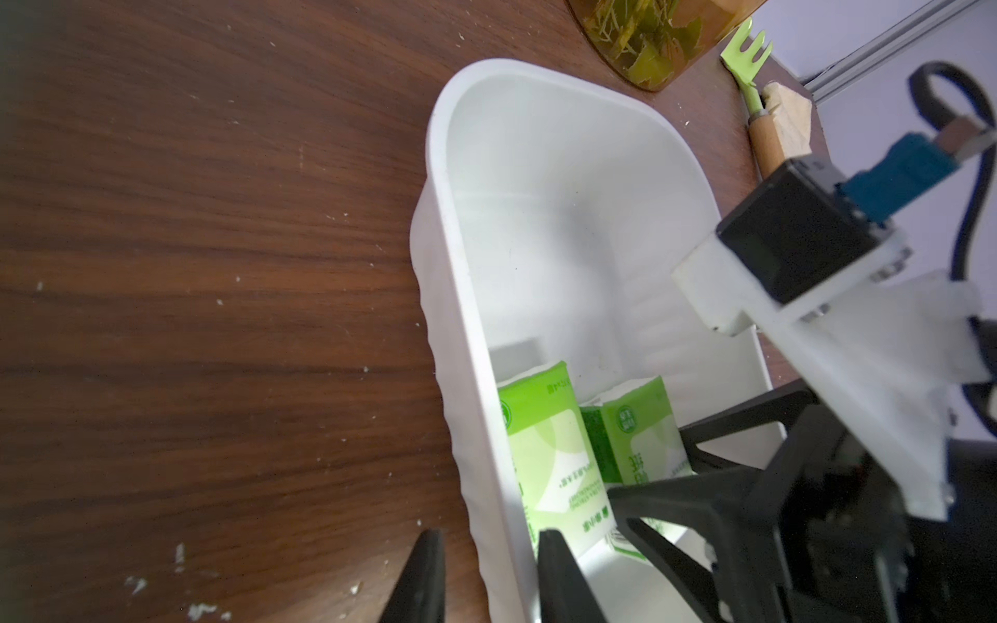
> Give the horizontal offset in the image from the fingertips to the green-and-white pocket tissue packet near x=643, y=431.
Should be 6.9 centimeters to the right.
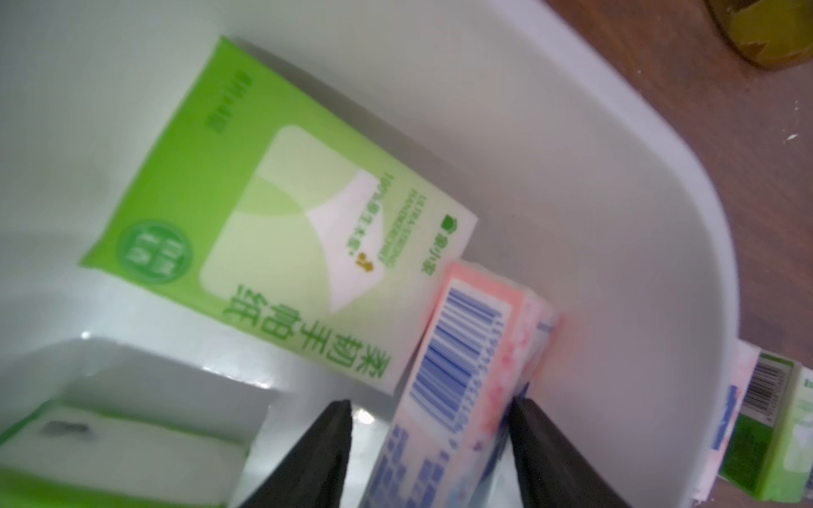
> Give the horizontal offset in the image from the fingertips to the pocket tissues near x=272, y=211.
Should be 4.2 centimeters to the left.
